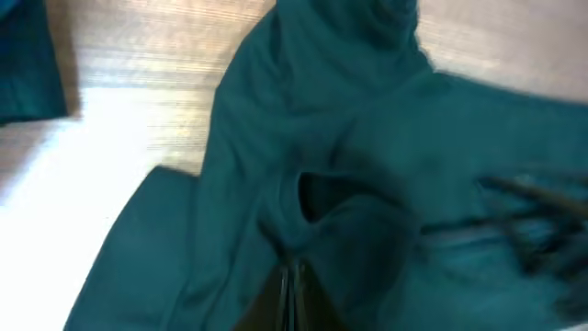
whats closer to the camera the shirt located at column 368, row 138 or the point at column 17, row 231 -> point at column 17, row 231
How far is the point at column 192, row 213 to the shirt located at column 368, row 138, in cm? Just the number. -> 15.6
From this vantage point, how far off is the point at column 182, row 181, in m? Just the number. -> 0.205
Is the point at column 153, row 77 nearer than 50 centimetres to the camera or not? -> yes
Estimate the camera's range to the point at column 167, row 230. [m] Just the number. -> 0.200
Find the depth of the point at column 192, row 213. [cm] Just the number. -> 20.5
